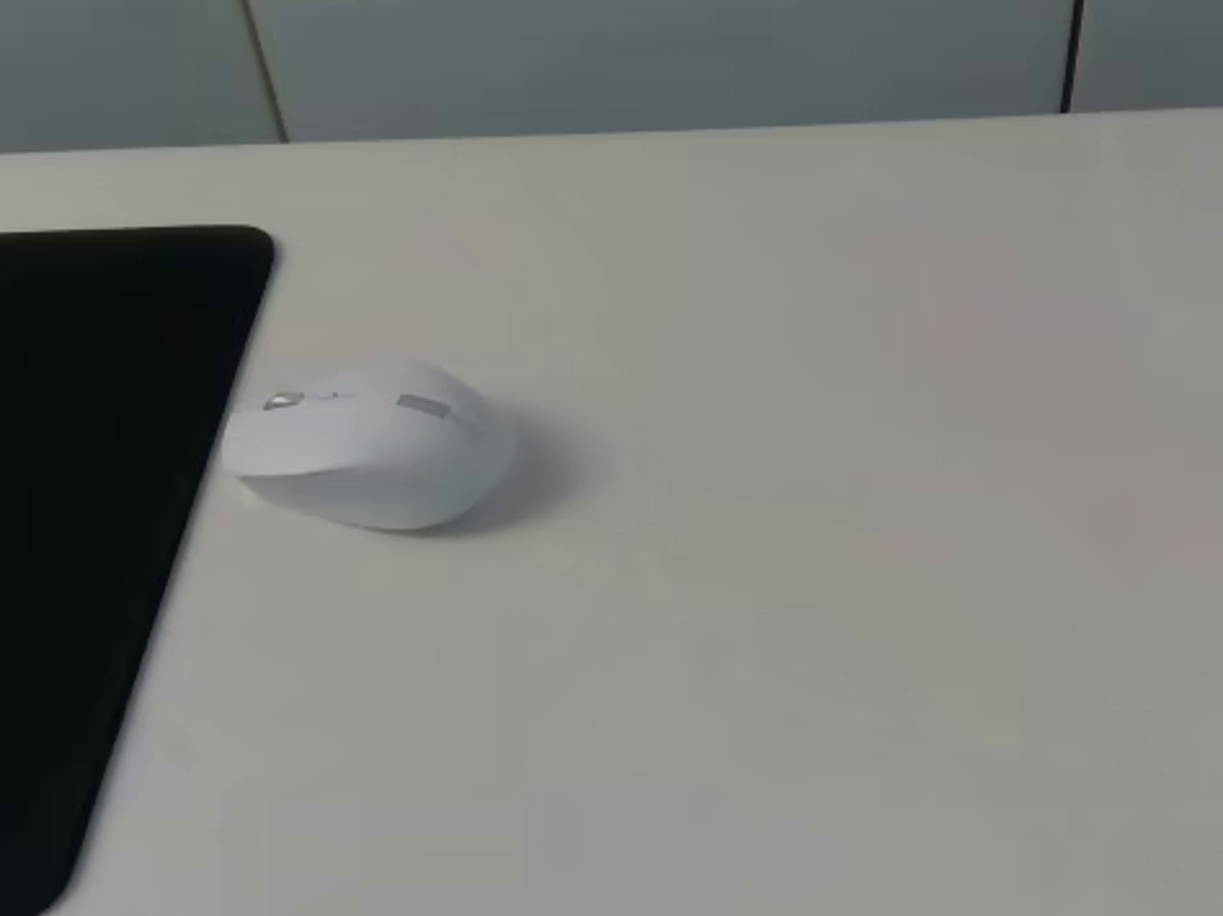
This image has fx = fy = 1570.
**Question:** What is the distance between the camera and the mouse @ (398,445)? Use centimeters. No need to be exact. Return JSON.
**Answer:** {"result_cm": 50}

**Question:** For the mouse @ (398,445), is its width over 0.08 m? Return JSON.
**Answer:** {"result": false}

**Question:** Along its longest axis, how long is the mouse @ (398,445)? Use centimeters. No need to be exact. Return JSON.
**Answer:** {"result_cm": 9}

